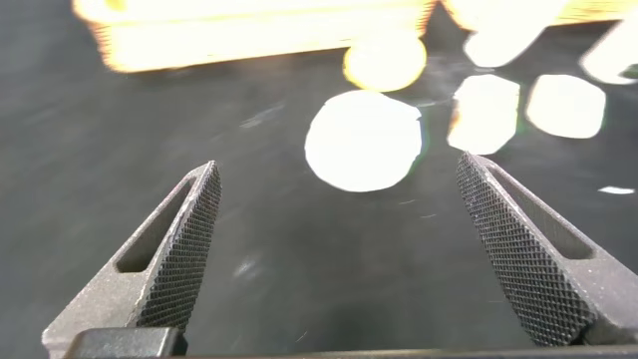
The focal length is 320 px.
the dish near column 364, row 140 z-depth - 340 mm
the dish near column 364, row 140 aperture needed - 119 mm
